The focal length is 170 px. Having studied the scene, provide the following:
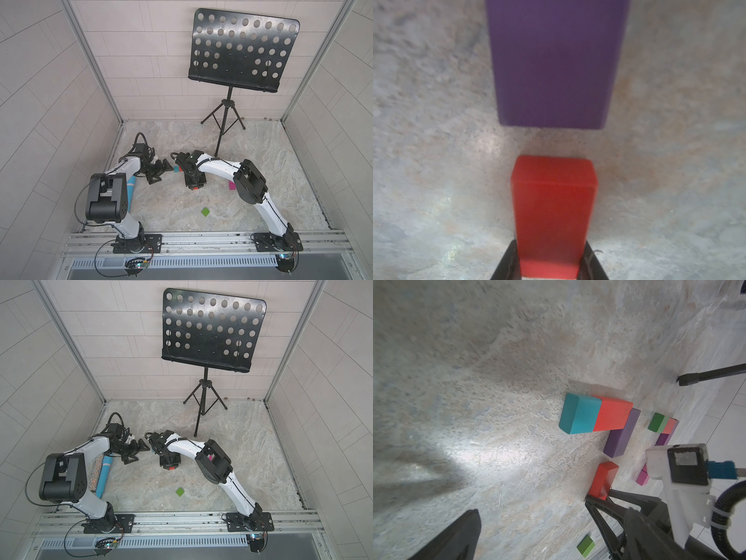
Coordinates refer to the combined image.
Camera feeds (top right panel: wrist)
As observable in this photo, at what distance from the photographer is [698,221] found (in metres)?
0.090

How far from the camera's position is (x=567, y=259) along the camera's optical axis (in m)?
0.077

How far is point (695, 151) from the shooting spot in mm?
72

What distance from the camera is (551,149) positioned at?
6.9 cm

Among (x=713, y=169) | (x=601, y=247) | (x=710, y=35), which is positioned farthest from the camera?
(x=601, y=247)

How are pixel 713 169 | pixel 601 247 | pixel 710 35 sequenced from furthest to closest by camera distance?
pixel 601 247 > pixel 713 169 > pixel 710 35

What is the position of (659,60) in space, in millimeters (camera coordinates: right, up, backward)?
(31, 23, -57)

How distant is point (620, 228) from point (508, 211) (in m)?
0.060

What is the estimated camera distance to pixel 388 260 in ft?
0.339

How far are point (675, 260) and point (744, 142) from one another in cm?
7.5

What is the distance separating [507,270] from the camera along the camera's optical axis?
2.62 inches

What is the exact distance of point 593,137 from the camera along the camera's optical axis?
68mm

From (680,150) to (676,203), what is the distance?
0.029 m

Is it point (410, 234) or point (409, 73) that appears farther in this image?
point (410, 234)

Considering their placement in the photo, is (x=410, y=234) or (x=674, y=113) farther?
(x=410, y=234)

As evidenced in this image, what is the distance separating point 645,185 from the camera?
7.9 centimetres

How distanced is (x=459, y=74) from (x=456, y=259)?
11.0 centimetres

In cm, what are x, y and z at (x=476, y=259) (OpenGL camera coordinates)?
(-5.4, -7.2, -10.3)

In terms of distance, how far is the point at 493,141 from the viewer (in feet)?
0.220

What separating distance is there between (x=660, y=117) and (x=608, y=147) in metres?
0.021

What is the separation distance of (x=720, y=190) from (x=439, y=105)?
0.404ft

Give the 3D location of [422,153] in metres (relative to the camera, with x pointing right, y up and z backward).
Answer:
(-0.059, -0.005, -0.069)

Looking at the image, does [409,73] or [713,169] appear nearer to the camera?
[409,73]
